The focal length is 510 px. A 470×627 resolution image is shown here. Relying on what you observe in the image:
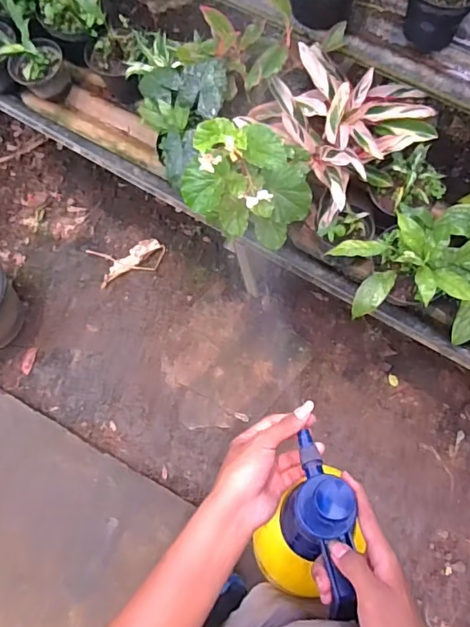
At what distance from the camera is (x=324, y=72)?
3.432 feet

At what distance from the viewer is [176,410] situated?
153.0 cm

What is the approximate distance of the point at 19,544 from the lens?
1.443 meters

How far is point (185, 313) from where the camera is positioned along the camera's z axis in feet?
5.325

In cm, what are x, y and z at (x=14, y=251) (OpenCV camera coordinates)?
(-73.9, -21.6, 182.0)

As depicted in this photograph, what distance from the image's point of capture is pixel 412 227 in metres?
0.933

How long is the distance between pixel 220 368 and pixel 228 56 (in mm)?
867

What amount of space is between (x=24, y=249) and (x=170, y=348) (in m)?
0.656

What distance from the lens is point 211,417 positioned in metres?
1.519

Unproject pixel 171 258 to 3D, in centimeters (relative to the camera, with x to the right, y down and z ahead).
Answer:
(-20.4, -18.6, 171.3)

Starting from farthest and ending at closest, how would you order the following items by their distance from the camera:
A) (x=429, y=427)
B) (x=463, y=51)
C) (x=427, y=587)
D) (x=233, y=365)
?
1. (x=233, y=365)
2. (x=429, y=427)
3. (x=427, y=587)
4. (x=463, y=51)

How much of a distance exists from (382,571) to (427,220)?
0.750 m

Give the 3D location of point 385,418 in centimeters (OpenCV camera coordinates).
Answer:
(44.0, 30.2, 143.6)

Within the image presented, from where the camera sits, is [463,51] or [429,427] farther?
[429,427]

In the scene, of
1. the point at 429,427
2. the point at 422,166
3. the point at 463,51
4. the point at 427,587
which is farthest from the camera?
the point at 429,427

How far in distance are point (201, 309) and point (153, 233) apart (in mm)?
341

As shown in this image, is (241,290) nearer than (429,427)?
No

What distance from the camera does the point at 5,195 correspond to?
1.888 m

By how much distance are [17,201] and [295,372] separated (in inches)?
45.76

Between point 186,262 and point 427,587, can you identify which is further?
point 186,262

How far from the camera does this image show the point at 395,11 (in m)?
1.049

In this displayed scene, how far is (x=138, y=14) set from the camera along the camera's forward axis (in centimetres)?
213.2

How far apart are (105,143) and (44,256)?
1.977 feet
